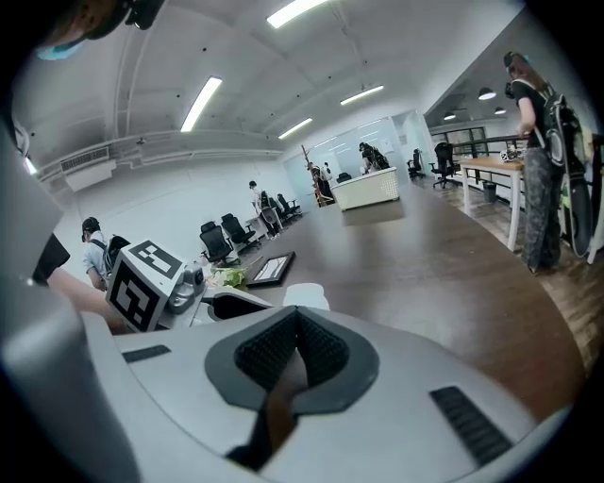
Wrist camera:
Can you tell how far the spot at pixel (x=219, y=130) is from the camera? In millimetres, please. The spot at pixel (x=219, y=130) sits about 2974 mm away.
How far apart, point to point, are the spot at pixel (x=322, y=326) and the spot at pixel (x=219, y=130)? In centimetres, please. That's roughly 463.4 cm.
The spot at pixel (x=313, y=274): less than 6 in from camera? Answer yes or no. no
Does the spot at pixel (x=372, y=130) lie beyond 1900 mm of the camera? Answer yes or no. yes
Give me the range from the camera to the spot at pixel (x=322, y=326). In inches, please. The depth is 3.0 in.
